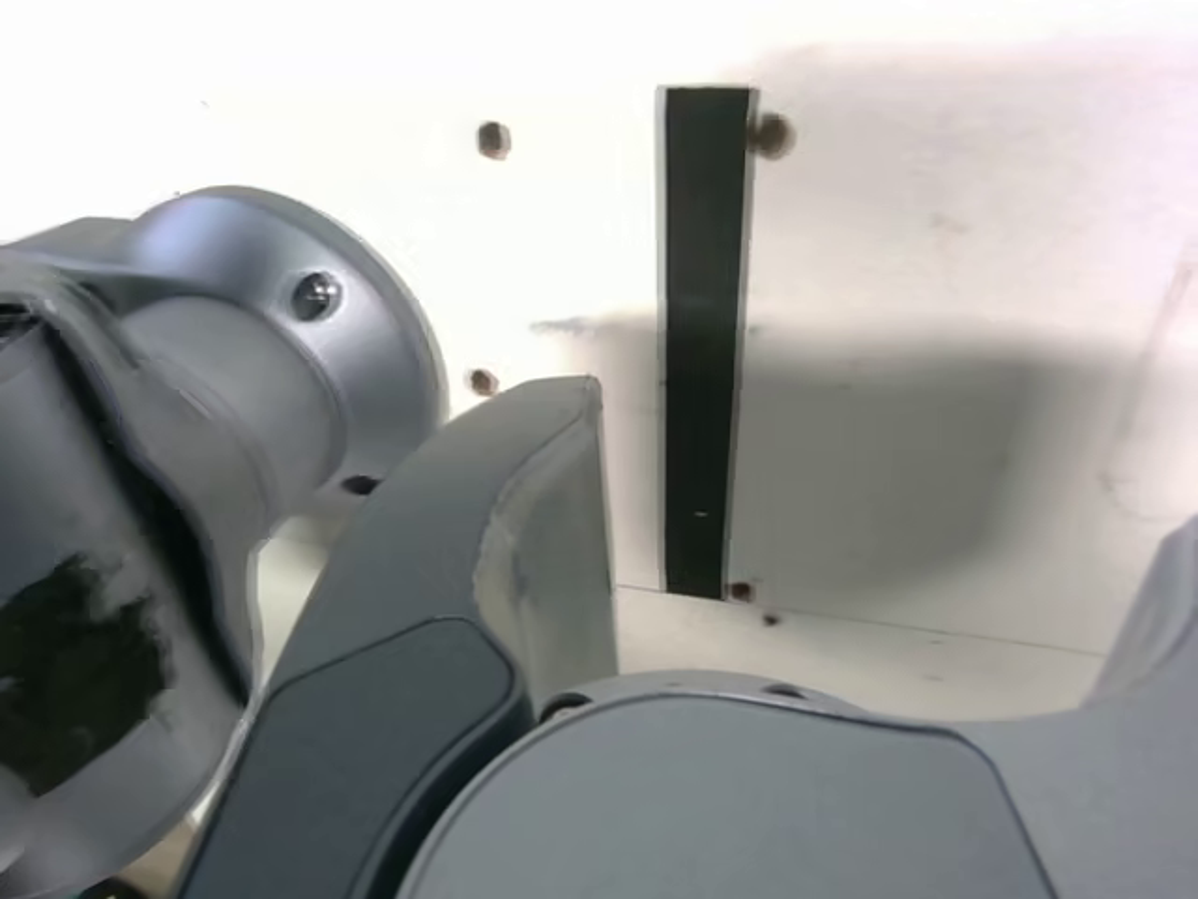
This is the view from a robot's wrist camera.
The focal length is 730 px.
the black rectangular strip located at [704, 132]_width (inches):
0.7
